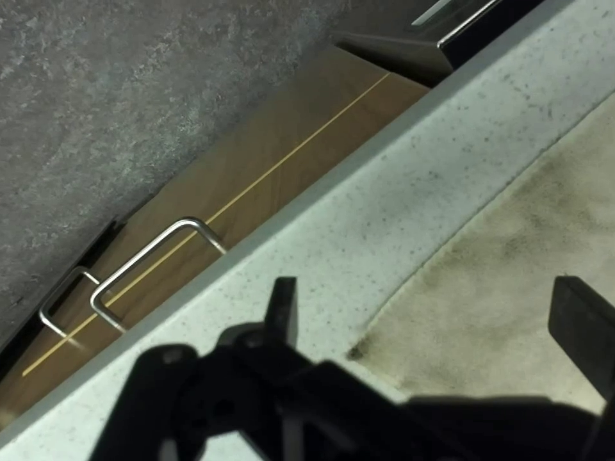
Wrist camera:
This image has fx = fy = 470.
<question>Find the depth of the towel at (614, 237). Tell me briefly. (Use n/a if it's out of view.)</question>
<answer>The depth of the towel at (614, 237) is 0.221 m.</answer>
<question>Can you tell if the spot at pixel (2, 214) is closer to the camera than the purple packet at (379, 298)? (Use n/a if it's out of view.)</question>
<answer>n/a</answer>
